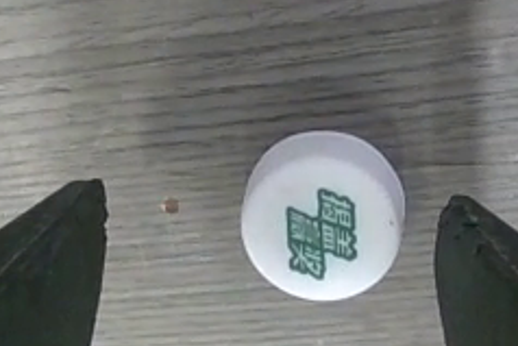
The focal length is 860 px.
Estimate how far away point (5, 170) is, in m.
0.170
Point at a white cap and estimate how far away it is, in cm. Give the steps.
Position in the image: (325, 196)
Opposite edges: (323, 131), (323, 299)
Size in pixels = 299 - 131 = 168 px
Physical size ≈ 3.1 cm
Depth = focal length × physical size / size in pixels = 860 × 3.1 / 168 = 15.9 cm
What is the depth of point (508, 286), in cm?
10.0
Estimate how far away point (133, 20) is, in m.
0.157
